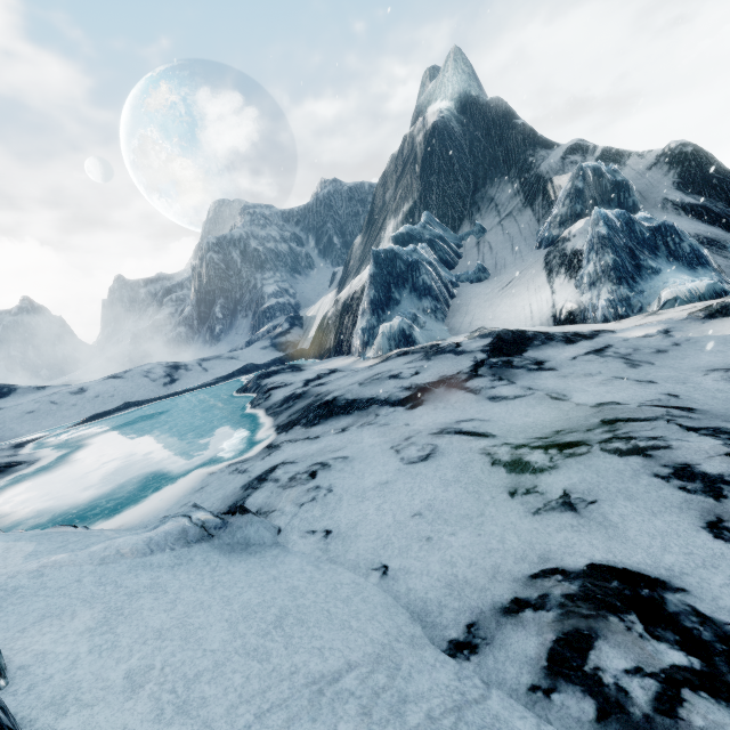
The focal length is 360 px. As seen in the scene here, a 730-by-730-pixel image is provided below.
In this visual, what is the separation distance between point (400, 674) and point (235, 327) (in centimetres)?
6208

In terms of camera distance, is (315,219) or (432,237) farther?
(315,219)

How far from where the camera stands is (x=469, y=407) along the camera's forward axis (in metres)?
9.42

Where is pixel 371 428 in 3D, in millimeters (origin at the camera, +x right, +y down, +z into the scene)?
(163, 1644, 9477)

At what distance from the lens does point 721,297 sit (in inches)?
578

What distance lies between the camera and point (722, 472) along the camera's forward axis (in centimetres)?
404

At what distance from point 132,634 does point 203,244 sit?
2943 inches

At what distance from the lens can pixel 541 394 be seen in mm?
9016

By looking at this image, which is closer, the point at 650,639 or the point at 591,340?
the point at 650,639

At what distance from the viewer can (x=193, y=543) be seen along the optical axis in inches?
195

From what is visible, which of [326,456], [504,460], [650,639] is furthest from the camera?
[326,456]

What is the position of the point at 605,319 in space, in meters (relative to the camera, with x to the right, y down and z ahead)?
(11.57, -2.17, 17.59)

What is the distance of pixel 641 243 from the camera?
65.5 feet

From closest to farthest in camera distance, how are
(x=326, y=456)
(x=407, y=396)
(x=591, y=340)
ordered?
(x=326, y=456), (x=407, y=396), (x=591, y=340)

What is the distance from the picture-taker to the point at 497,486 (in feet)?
17.4

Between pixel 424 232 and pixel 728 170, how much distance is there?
2254 cm

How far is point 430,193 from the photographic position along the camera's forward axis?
40.2 m

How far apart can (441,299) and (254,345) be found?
2740 cm

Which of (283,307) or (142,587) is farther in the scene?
(283,307)

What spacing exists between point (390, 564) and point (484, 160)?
4660 centimetres

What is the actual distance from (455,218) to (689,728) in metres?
41.2

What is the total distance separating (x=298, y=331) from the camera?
4672 cm

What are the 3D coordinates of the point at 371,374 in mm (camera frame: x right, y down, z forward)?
(263, 406, 15281)
